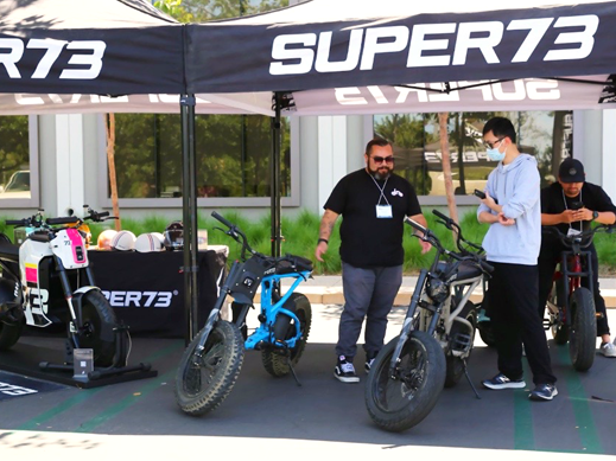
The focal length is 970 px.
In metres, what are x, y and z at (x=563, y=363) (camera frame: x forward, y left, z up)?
(7.92, -2.08, -1.09)

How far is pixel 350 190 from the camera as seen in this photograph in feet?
23.8

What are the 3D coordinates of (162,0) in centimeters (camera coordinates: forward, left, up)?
(1351, 203, 320)

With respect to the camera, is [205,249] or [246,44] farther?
[205,249]

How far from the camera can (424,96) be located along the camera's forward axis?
9.27m

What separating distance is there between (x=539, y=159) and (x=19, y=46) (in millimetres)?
11634

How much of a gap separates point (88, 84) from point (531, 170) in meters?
3.15

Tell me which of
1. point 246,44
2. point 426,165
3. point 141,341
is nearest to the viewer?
point 246,44

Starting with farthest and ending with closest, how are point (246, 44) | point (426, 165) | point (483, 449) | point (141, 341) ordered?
1. point (426, 165)
2. point (141, 341)
3. point (246, 44)
4. point (483, 449)

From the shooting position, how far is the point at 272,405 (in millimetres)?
6594

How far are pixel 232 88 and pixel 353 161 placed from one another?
34.0 feet

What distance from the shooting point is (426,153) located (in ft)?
55.8

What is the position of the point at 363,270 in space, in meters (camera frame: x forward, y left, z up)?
(7.18, -0.41, -0.30)

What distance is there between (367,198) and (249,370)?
1705 mm

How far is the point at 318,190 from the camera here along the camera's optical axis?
671 inches

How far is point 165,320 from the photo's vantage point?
9.03 meters

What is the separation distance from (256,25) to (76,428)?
2.93m

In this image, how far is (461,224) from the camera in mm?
15516

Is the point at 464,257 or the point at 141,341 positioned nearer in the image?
the point at 464,257

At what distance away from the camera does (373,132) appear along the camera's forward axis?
55.7ft

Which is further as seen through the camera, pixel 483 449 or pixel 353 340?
pixel 353 340

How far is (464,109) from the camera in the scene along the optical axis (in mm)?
9387

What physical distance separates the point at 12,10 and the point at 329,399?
400cm
